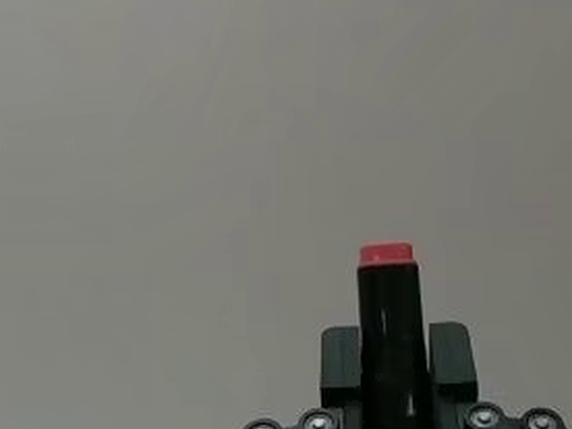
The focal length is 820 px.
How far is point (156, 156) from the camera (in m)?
0.421
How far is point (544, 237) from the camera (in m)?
0.358
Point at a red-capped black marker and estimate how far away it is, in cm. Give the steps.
Position in the image: (394, 372)
Edge pixels: (364, 380), (428, 376)
Size in the image = sqrt((428 - 364)^2 + (380 - 376)^2) = 64 px
Real size: about 1.2 cm
Distance from the camera = focal length * real size / size in the image = 820 * 1.2 / 64 = 15.4 cm
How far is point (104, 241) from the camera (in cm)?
44.4
